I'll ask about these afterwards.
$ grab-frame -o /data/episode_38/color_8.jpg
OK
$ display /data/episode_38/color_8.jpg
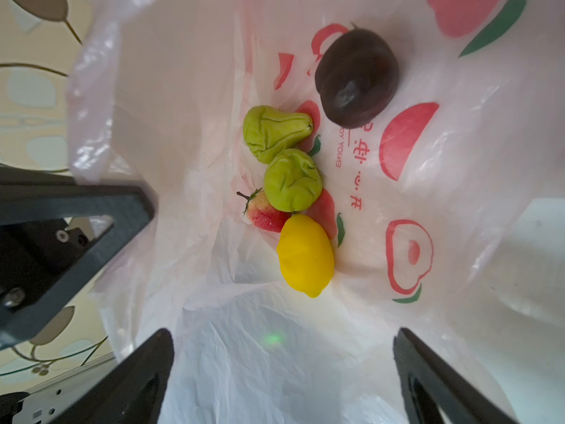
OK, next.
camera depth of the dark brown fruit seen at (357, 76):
16.9cm
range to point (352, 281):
25.7cm
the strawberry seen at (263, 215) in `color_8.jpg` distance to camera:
29.5cm
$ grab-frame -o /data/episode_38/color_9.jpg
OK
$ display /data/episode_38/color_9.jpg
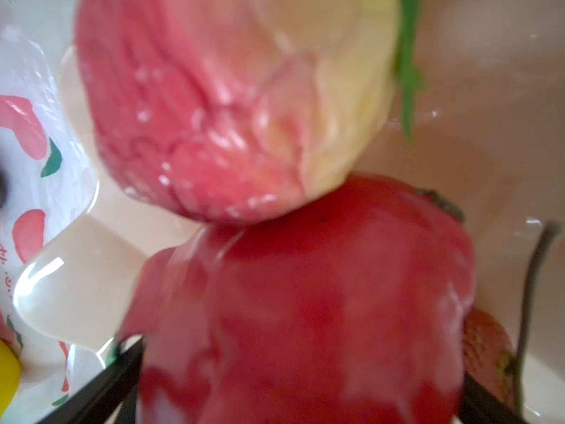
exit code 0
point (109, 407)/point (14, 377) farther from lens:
Point (14, 377)
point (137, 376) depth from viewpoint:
7.8cm
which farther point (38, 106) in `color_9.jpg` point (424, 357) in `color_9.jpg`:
Point (38, 106) in `color_9.jpg`
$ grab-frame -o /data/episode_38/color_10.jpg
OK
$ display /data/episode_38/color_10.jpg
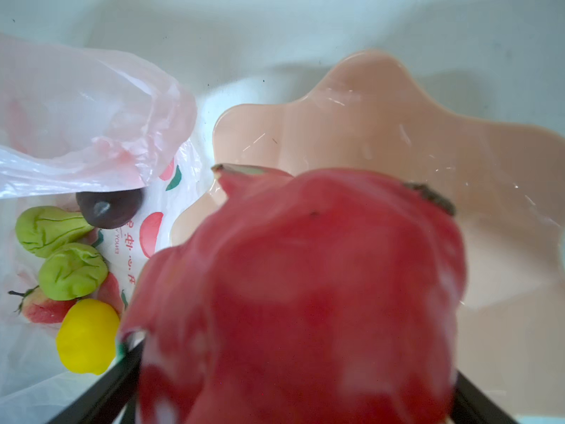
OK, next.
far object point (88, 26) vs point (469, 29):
Point (88, 26)
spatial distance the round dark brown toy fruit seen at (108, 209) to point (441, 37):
34.0cm
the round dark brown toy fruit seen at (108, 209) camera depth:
26.0cm
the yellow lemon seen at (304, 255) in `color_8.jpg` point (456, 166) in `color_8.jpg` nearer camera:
Point (456, 166) in `color_8.jpg`
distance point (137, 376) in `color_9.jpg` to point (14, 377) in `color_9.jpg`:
26.9cm
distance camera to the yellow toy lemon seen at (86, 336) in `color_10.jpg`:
29.3cm
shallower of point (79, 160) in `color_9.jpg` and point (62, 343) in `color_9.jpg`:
Point (79, 160) in `color_9.jpg`
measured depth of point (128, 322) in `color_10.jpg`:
6.8cm
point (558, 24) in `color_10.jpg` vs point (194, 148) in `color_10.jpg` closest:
Point (558, 24) in `color_10.jpg`
